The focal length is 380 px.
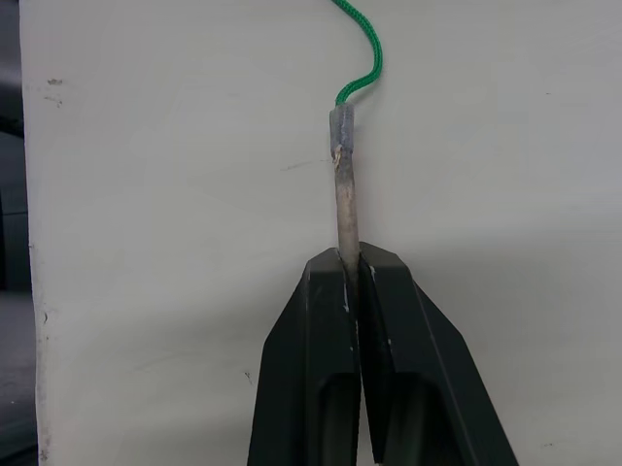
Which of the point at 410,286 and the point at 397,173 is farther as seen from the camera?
the point at 397,173

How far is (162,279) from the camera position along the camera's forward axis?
104mm

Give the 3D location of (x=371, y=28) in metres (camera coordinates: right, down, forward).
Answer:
(0.018, -0.059, 0.112)

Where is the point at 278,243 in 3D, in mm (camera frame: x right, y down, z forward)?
(-8, 4, 102)

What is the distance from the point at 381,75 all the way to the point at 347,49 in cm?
1.3

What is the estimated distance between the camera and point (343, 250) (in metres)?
0.09

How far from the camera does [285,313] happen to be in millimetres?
74

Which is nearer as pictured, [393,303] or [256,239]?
[393,303]

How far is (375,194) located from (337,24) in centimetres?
5.5

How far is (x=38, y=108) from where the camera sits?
0.384ft

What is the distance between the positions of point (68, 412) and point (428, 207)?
0.11 metres

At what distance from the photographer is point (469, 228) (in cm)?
10.2

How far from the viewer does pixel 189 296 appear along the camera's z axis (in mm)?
101

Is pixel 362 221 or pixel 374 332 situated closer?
pixel 374 332

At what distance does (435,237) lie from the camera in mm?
101

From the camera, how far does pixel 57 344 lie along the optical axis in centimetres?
10.2

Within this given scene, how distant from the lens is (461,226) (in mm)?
102

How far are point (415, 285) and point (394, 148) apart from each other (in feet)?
0.15

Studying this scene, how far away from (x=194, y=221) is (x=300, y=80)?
0.167 ft

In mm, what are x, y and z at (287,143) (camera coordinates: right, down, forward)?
(-6, -24, 107)
